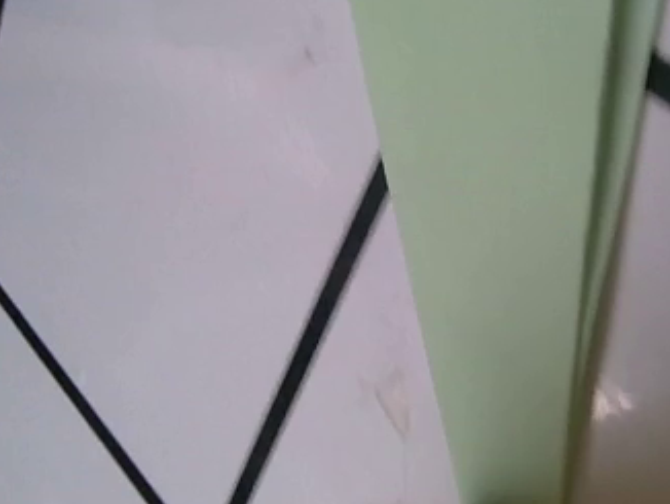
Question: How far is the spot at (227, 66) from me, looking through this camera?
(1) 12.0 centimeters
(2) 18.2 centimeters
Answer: 1

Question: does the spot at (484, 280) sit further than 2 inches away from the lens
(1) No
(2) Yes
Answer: 2

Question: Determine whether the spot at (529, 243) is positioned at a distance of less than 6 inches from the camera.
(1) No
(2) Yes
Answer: 2

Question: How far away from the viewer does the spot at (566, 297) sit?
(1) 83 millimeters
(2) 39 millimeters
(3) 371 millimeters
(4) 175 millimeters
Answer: 1

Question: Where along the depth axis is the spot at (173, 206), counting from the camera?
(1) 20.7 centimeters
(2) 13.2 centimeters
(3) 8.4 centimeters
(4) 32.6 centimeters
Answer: 2

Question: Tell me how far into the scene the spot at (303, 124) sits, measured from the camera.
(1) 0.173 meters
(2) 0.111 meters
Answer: 2

